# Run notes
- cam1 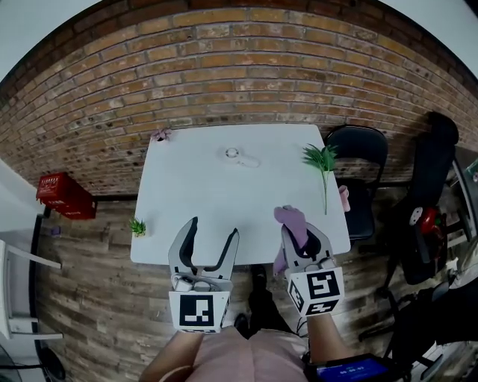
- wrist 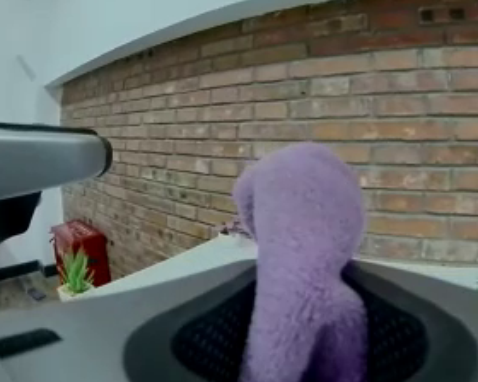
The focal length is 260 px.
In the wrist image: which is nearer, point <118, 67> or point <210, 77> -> Point <210, 77>.
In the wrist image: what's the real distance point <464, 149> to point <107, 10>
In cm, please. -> Approx. 148.1 cm.
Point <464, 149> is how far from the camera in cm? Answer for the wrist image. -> Approx. 42.0 cm.
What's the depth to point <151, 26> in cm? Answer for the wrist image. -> Approx. 79.4 cm.
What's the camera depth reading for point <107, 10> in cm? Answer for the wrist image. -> Approx. 100.3 cm.
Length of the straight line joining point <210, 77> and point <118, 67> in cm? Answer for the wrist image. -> Approx. 69.2 cm.
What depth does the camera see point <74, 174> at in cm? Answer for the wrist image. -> Approx. 13.3 cm.
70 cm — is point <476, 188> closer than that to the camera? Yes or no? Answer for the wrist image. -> Yes.
